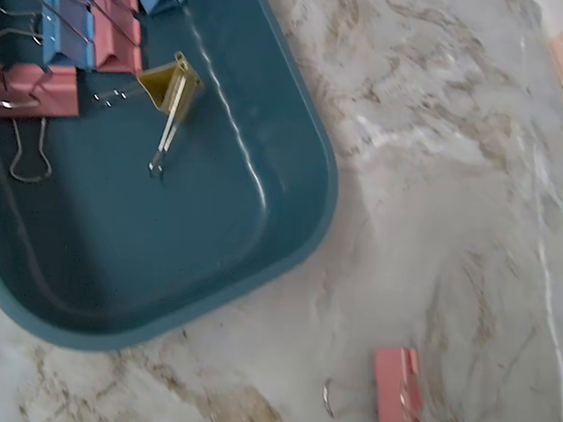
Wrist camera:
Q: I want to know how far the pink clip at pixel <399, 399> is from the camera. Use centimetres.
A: 28.6 cm
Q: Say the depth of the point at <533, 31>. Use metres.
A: 0.444 m
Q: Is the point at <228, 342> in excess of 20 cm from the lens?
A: yep
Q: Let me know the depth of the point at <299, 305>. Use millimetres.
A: 293 mm
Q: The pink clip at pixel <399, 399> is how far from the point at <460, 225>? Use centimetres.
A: 12.7 cm
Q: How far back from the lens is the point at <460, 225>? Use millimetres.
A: 355 mm
